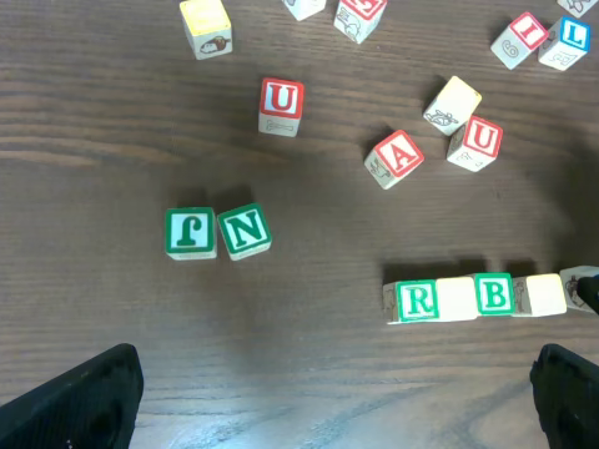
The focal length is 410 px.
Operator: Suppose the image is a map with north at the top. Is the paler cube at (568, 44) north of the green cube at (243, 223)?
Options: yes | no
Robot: yes
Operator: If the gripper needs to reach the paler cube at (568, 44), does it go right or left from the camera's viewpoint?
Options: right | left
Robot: right
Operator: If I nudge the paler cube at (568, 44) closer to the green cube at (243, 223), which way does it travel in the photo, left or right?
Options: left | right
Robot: left
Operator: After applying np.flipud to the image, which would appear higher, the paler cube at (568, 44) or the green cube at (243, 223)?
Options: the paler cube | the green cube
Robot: the green cube
